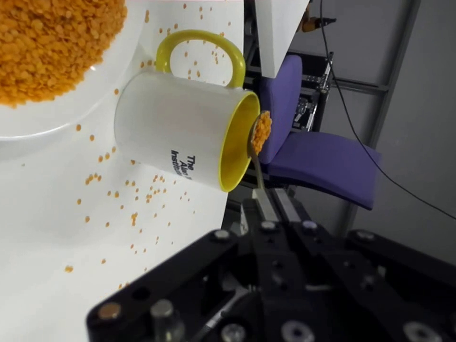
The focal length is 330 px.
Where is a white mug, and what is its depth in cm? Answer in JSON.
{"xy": [172, 124], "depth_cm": 23.7}
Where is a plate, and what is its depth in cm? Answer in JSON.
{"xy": [16, 124], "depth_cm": 16.7}
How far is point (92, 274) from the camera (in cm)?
29.0
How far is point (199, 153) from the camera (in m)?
0.231
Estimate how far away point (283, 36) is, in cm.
53.7
